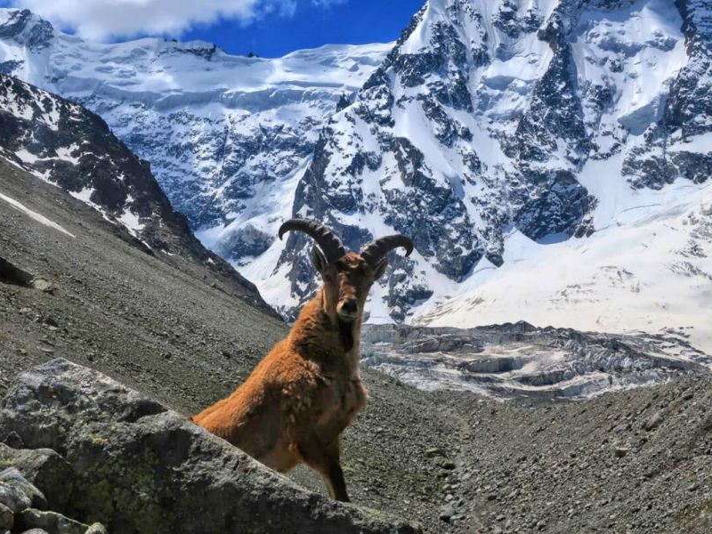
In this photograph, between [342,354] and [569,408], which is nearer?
[342,354]

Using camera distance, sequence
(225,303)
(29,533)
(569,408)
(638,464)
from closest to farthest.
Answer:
(29,533)
(638,464)
(569,408)
(225,303)

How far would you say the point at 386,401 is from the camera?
46593mm

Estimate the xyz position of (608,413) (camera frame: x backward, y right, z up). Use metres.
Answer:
(-29.14, 7.50, -4.35)

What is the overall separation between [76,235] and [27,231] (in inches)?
584

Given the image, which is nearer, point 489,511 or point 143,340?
point 489,511

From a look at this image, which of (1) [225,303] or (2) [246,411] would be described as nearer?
(2) [246,411]

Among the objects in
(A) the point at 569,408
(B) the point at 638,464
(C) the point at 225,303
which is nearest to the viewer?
(B) the point at 638,464

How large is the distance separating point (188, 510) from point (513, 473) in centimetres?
2029

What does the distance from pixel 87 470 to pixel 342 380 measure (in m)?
3.91

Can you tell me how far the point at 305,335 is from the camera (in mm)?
12913

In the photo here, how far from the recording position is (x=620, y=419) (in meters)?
27.3

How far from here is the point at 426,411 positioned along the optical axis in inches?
1871

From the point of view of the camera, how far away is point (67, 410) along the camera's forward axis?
9.79 m

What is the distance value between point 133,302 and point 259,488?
40977 mm

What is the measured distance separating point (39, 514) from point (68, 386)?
1.81 meters

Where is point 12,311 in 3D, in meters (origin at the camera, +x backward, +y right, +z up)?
(-33.34, -11.79, -1.54)

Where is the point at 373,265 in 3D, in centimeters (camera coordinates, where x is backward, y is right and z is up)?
(-1423, 25, 2)

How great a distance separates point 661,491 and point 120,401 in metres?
13.0

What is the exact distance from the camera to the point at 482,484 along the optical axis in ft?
95.6

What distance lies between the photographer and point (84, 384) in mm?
9987

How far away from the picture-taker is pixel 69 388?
391 inches

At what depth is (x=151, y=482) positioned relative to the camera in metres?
9.35
